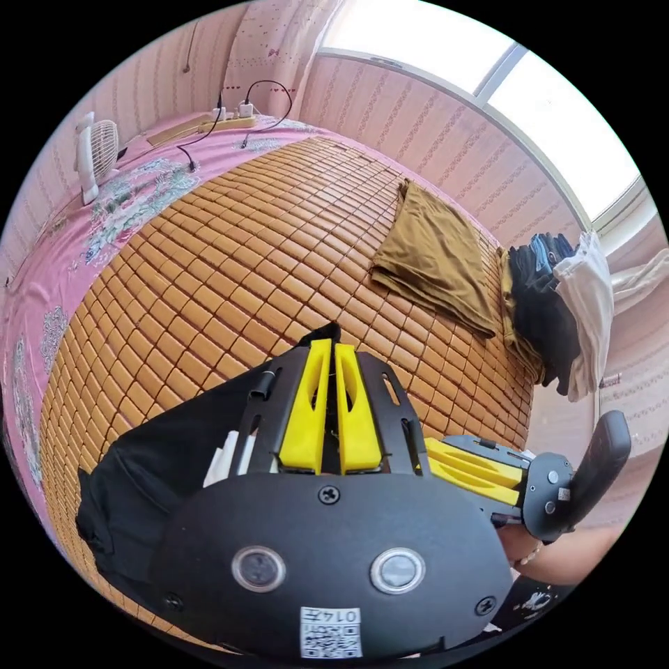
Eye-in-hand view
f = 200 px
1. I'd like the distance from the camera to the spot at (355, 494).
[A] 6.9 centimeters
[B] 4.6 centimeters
B
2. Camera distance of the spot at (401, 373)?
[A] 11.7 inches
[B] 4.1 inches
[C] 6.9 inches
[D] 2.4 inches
A
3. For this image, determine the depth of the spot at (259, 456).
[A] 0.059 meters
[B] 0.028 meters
A
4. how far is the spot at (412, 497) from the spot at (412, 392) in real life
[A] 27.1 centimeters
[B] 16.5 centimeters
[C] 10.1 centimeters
A
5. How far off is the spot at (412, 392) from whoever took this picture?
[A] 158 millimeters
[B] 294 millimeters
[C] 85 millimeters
B
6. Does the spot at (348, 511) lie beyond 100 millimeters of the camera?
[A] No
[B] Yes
A
